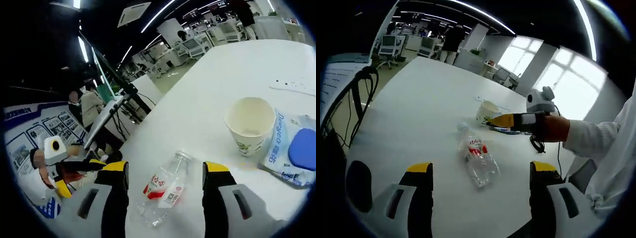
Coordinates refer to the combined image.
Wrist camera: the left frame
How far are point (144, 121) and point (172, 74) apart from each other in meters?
3.433

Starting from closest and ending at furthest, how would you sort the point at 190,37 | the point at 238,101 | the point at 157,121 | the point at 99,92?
1. the point at 238,101
2. the point at 157,121
3. the point at 99,92
4. the point at 190,37

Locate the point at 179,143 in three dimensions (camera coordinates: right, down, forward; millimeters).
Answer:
(41, 69, 246)

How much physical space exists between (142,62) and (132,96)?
16.549 ft

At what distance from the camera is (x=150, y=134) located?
35.4cm

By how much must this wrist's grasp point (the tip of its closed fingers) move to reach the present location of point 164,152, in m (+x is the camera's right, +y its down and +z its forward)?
(-0.008, 0.039, 0.127)

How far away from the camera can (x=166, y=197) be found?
4.78 inches

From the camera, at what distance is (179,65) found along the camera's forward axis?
3696 millimetres

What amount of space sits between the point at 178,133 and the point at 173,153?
61 millimetres

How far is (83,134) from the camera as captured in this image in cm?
306.8

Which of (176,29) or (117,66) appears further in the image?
(117,66)

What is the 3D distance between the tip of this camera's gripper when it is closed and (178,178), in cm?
4.9

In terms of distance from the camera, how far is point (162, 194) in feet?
0.405

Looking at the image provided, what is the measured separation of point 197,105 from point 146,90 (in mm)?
1655

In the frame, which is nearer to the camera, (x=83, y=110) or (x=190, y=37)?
(x=83, y=110)

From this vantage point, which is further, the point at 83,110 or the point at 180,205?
the point at 83,110

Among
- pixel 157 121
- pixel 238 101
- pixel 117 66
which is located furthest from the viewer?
pixel 117 66

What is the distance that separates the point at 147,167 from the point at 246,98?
266mm

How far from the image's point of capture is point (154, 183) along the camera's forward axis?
14.3 centimetres

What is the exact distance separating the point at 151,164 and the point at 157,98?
1.822 metres

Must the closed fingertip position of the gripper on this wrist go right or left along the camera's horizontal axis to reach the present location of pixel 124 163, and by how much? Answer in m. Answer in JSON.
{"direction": "left", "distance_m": 0.051}

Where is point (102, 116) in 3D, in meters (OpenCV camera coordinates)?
(-0.266, 0.004, 0.401)

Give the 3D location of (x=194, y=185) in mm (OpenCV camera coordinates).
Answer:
(55, 125, 150)

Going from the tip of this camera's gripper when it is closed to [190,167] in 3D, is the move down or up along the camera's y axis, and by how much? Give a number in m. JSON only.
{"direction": "down", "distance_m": 0.047}

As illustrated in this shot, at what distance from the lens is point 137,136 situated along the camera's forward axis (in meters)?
0.399

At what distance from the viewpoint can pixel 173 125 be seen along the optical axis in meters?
0.312

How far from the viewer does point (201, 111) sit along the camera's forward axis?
0.279 metres
